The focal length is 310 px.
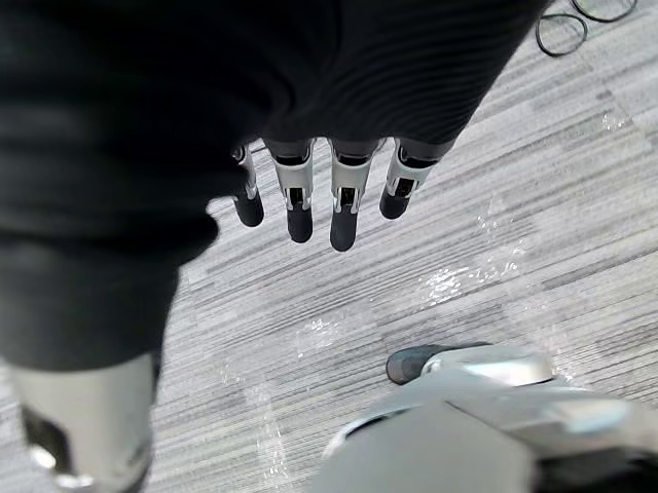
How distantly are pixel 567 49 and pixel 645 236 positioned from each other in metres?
0.376

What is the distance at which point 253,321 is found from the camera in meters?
0.617

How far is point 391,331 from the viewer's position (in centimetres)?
54.5

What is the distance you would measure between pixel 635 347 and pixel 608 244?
0.160m

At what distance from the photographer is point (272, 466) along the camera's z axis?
55.9 centimetres

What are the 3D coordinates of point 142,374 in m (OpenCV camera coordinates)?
(-0.037, 0.024, 0.064)

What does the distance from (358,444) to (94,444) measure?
5.14 inches

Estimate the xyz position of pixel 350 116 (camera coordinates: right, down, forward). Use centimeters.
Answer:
(0.7, -3.2, 7.0)

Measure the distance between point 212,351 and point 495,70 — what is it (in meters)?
0.664

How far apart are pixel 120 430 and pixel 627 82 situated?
0.809 meters

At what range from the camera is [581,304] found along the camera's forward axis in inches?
19.01

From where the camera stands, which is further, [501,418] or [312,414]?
[312,414]

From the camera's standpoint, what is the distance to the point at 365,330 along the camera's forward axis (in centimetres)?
55.6

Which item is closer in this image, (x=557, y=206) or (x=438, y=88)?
(x=438, y=88)

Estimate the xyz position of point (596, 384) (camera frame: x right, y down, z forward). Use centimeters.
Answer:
(41.3, 18.8, 45.6)

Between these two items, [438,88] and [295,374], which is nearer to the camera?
[438,88]

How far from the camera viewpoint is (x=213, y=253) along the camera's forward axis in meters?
0.674

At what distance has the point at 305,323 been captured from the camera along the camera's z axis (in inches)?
23.12

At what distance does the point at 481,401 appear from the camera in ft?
0.574

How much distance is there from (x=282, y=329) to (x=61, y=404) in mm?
550

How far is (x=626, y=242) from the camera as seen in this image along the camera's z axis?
48.0 cm

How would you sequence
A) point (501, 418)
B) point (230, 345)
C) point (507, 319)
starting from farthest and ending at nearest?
1. point (230, 345)
2. point (507, 319)
3. point (501, 418)

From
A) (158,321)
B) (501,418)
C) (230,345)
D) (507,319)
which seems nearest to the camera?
(158,321)
